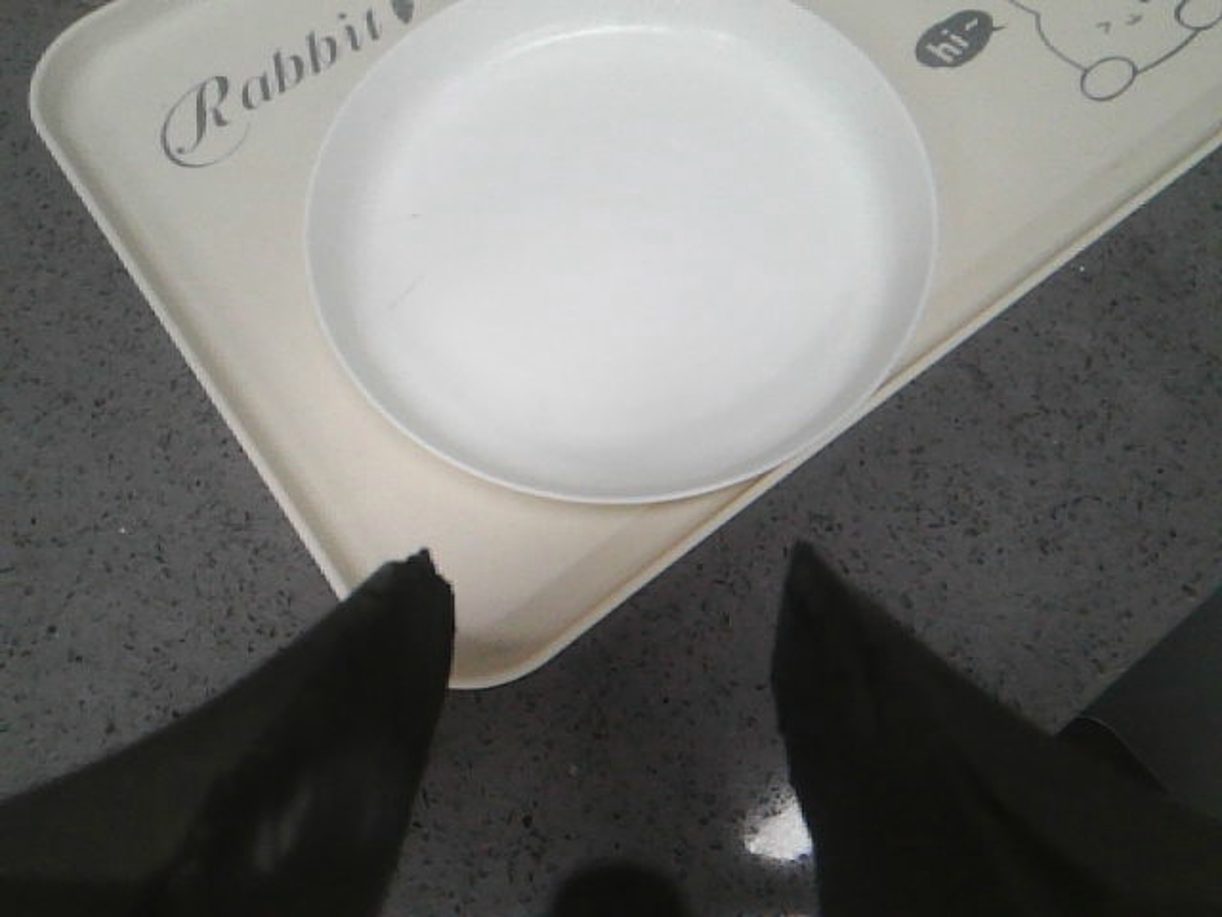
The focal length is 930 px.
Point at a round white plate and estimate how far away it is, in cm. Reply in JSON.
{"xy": [621, 234], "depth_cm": 29.2}
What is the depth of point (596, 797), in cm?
23.3
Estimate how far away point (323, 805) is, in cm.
8.4
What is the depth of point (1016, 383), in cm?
27.1
